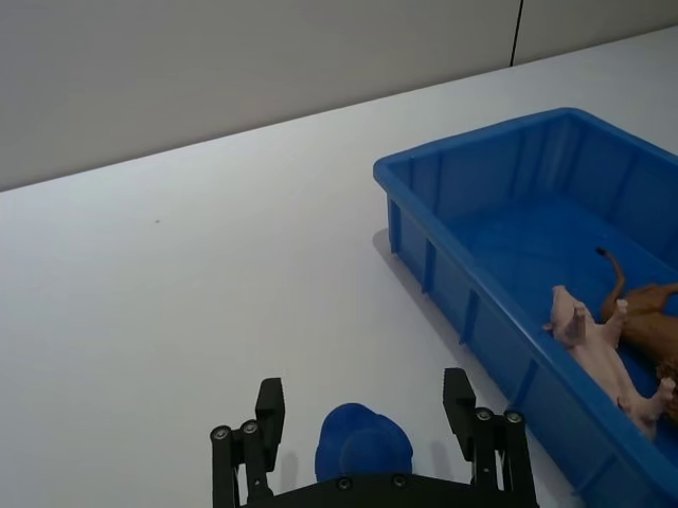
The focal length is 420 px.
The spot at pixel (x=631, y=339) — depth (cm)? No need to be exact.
Approx. 23 cm.

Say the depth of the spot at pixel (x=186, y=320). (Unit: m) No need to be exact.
Approx. 0.28 m.

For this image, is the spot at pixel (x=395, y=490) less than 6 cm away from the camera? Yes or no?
No.

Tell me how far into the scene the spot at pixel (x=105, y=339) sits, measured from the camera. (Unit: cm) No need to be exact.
Approx. 27 cm.

